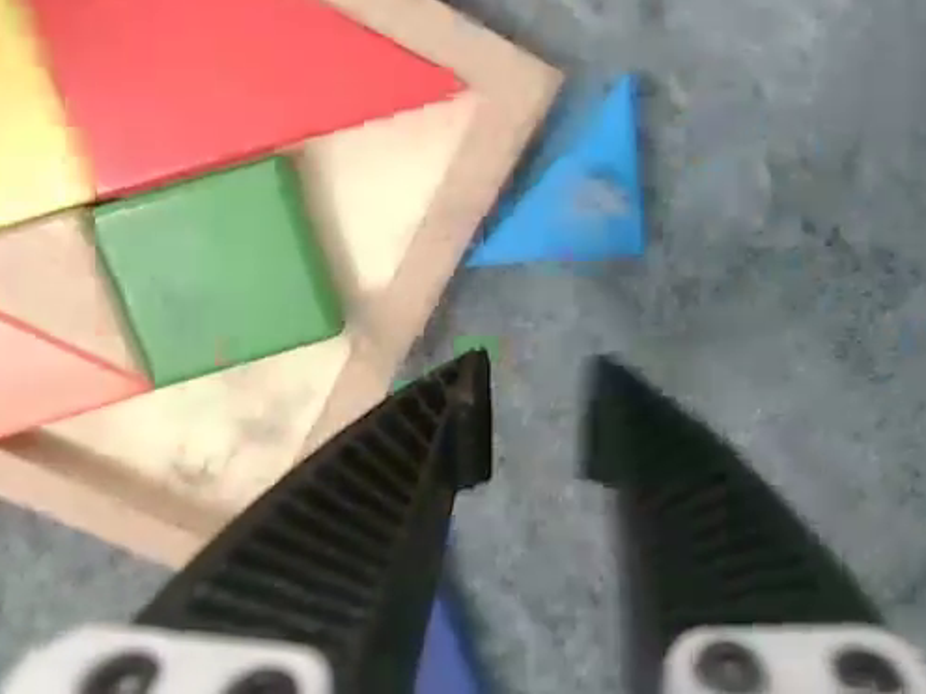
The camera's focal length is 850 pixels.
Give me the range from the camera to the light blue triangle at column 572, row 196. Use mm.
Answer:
around 161 millimetres
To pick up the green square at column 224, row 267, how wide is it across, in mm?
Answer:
around 36 millimetres
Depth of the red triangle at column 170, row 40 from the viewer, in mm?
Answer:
around 147 millimetres
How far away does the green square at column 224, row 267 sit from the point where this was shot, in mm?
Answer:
around 154 millimetres
